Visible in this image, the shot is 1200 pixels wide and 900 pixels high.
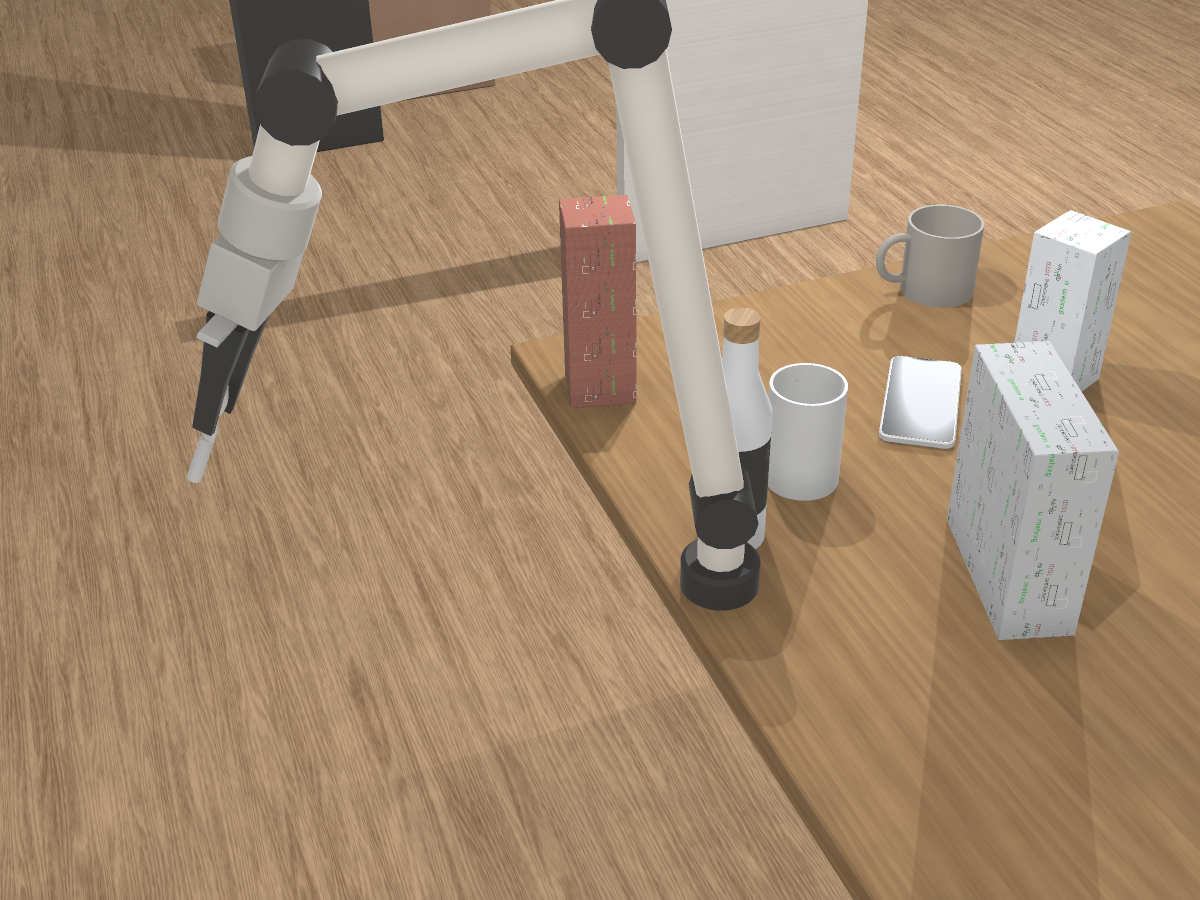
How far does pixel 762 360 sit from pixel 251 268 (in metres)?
0.697

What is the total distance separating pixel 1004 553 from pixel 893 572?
0.125 metres

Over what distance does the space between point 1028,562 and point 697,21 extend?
75.58 inches

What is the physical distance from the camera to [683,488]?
137.8cm

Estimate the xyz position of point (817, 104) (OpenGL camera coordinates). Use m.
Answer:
(0.459, 0.730, -3.033)

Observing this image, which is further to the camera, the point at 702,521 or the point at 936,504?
the point at 936,504

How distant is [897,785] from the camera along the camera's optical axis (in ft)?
3.535

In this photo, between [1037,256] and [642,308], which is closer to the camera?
[1037,256]

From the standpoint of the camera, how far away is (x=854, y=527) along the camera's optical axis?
1.326 meters

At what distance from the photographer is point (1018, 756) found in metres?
1.099

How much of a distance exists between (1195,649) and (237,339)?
809 millimetres

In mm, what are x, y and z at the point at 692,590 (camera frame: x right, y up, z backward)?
(79, -121, -1233)

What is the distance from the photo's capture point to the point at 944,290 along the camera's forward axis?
163.3cm

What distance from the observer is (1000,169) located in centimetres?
343.6

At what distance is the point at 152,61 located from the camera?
4103 millimetres

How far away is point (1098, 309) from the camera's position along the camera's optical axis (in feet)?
4.726

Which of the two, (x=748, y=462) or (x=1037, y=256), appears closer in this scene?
(x=748, y=462)

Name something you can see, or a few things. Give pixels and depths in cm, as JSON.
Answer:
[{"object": "box", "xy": [599, 299], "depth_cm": 141.9}, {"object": "mug", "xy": [806, 430], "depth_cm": 131.3}]
